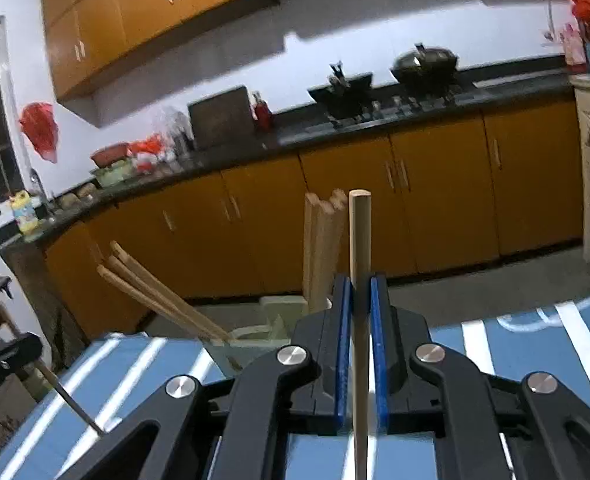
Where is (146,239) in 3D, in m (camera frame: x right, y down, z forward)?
(-0.859, 0.016, 1.960)

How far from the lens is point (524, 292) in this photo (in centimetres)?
124.5

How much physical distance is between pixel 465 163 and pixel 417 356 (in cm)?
141.0

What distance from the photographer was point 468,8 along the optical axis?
1.426m

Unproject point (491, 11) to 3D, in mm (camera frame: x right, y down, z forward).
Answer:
(988, -1183, 1393)

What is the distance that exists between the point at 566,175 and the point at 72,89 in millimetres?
2903

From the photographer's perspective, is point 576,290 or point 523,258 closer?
point 576,290

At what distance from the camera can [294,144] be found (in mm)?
1461

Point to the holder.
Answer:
[256, 340]

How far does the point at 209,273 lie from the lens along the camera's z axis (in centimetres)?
193.1

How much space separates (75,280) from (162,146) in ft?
3.534

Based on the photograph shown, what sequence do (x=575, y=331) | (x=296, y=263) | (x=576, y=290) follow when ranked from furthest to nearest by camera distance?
(x=296, y=263) → (x=576, y=290) → (x=575, y=331)

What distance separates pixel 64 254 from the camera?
1537mm

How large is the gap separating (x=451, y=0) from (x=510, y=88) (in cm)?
62.8

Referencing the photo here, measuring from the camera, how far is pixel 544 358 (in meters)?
0.329

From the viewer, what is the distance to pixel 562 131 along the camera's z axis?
3.584 ft

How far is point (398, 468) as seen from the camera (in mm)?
292

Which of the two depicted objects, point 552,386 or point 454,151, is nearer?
point 552,386
